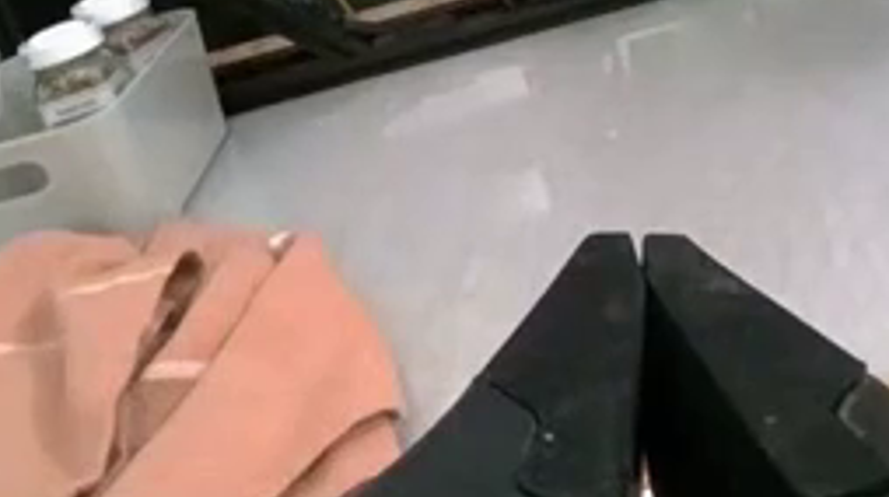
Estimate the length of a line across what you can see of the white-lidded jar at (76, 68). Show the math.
Actual span ~ 4.3 cm
Opposite edges: (37, 82), (116, 55)
Apparent span = sqrt((116 - 37)**2 + (82 - 55)**2) = 83 px
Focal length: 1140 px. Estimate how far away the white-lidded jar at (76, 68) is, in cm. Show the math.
Depth = focal length * actual span / apparent span = 1140 * 4.3 / 83 = 59.1 cm
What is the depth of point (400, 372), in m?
0.427
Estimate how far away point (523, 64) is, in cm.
71.2
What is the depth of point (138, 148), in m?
0.598
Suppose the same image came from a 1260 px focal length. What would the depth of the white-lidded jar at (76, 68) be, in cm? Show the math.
Depth = focal length * actual span / apparent span = 1260 * 4.3 / 83 = 65.3 cm
